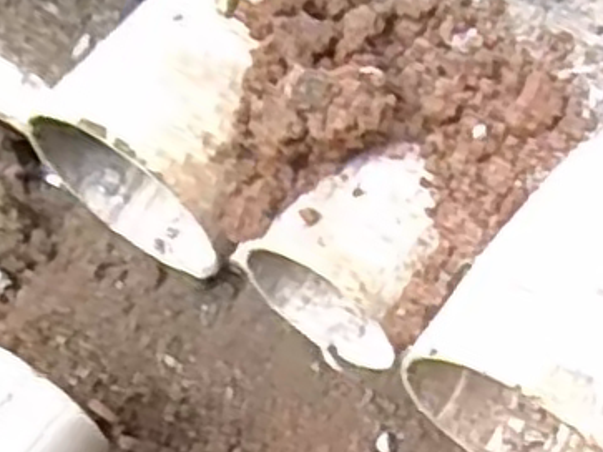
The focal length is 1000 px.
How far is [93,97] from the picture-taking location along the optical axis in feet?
1.646

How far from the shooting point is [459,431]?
486 millimetres

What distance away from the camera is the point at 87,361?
0.873 metres

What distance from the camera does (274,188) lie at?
1.612 ft

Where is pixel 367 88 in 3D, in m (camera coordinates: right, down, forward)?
(0.032, -0.062, 0.470)

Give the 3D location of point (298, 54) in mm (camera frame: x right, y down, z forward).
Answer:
(1, -79, 487)

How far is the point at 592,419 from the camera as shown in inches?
15.14

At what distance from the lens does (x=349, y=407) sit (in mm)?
776

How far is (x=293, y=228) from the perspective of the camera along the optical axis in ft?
1.557

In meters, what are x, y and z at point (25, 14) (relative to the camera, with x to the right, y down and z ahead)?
(-0.228, -0.179, 0.963)

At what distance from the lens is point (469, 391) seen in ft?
1.623

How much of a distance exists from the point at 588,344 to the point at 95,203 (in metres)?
0.298

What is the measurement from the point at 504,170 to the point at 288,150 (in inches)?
3.92

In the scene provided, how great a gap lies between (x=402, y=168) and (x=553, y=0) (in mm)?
114

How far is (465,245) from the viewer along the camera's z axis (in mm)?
466
